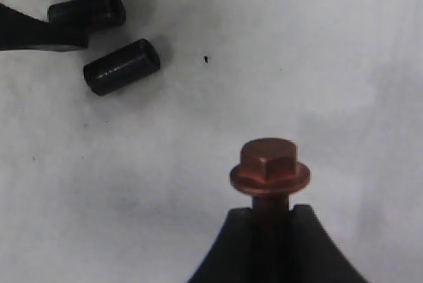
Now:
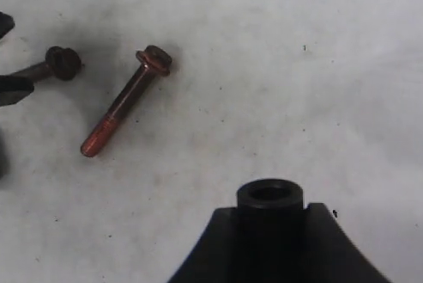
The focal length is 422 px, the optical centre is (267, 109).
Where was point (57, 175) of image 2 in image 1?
out of view
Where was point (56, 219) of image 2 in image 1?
out of view
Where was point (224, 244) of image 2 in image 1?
on the gripper
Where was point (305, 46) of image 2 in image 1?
out of view
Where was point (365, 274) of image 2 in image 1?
on the gripper
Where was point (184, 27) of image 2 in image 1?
out of view
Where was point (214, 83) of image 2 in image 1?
out of view
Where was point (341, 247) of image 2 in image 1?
on the gripper
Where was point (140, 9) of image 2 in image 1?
out of view
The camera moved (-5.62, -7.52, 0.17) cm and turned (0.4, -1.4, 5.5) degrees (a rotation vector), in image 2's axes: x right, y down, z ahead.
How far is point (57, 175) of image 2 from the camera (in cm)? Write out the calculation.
Match in image 1: out of view, so can't triangulate
Depth: about 22.8 cm
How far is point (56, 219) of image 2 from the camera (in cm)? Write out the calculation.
Match in image 1: out of view, so can't triangulate
Depth: about 22.8 cm
